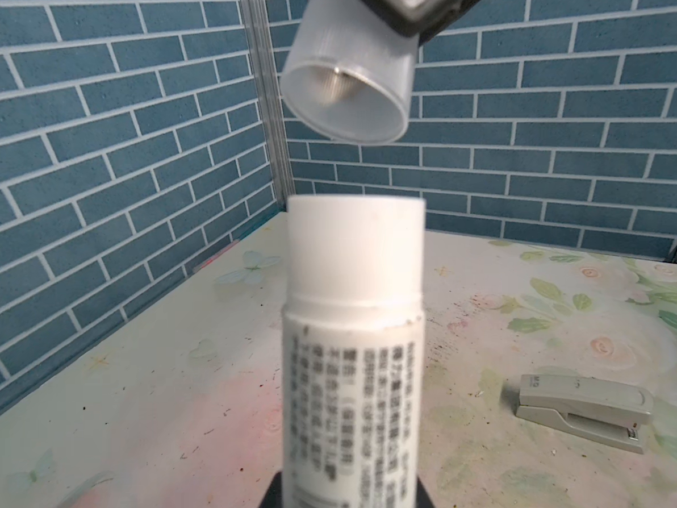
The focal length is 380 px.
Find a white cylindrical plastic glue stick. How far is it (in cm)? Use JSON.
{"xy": [351, 365], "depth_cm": 5.8}
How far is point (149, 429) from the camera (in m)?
0.405
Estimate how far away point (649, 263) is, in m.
0.547
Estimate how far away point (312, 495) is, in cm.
6.2
